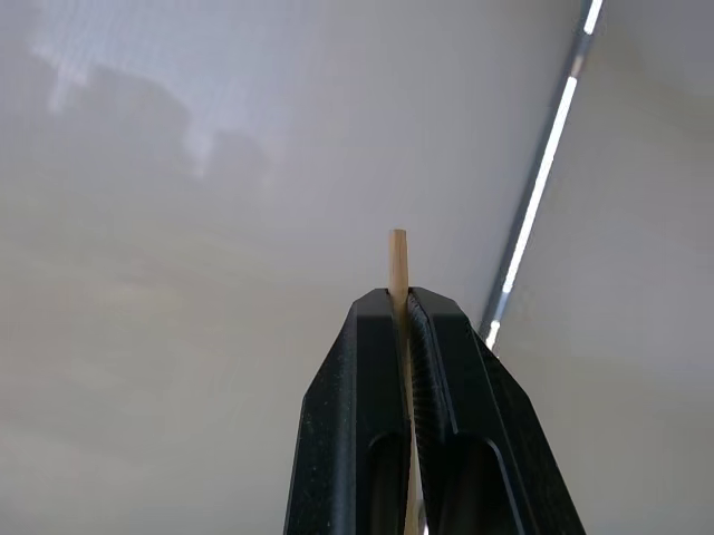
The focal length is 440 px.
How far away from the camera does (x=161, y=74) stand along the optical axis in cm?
39.6

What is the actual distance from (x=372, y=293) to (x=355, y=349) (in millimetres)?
25

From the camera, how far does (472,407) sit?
0.06 metres

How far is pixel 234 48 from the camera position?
0.41 meters

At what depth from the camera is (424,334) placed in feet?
0.25

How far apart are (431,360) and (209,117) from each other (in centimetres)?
41.2

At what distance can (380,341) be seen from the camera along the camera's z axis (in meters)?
0.07

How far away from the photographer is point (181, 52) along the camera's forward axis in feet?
1.30

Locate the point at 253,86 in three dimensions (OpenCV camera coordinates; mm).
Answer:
(-100, -178, 424)

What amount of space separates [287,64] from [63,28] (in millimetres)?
189

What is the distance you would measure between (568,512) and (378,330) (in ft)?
0.12

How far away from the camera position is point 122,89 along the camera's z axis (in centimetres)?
39.0

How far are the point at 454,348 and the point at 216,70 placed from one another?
420 mm

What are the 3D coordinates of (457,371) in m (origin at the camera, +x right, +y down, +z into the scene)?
(0.015, 0.016, 0.067)

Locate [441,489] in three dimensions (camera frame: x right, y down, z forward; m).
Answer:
(0.012, 0.032, 0.064)

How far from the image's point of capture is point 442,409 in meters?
0.06

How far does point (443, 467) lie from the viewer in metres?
0.06
